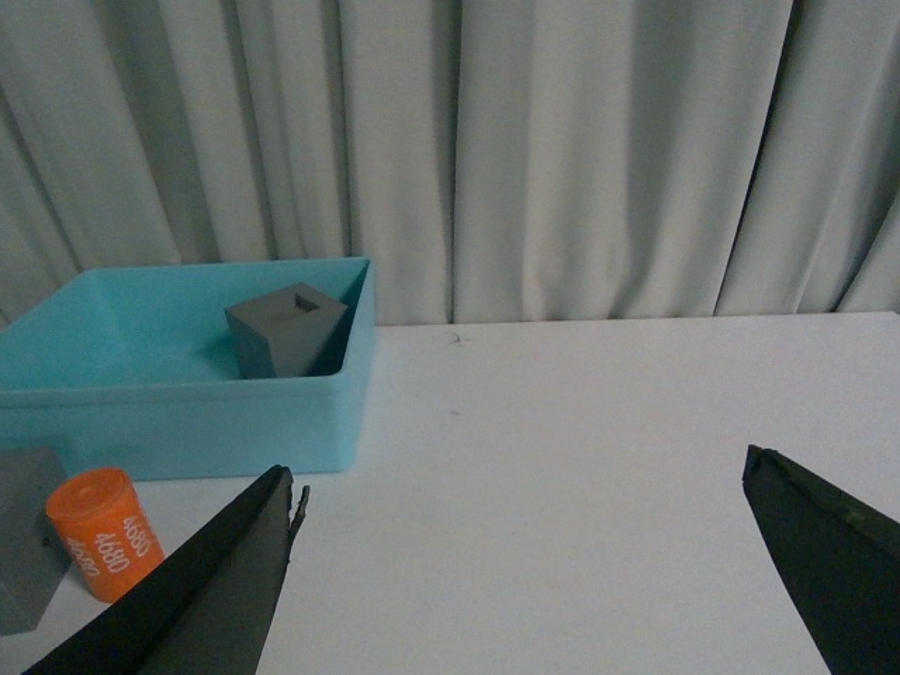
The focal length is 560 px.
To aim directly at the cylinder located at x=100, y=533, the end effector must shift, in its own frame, down.
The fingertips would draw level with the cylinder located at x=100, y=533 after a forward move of 169 millimeters.
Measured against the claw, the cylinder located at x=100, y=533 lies left.
